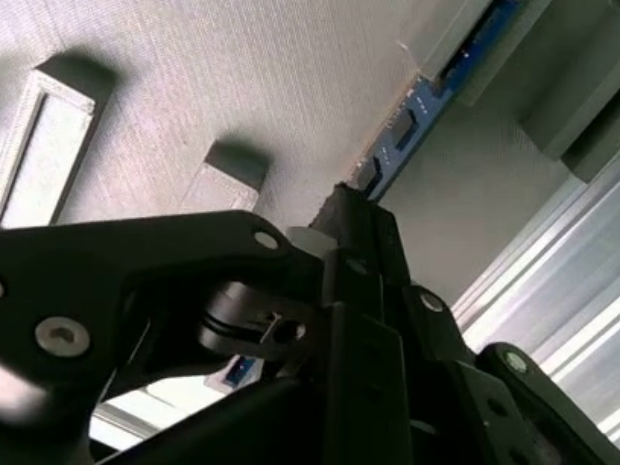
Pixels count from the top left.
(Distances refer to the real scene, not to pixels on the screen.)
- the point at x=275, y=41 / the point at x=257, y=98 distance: 1.5 cm
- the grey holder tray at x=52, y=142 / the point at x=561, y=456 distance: 14.1 cm
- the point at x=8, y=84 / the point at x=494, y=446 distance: 15.1 cm
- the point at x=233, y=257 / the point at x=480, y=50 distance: 7.1 cm
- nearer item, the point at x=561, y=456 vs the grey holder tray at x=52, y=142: the point at x=561, y=456
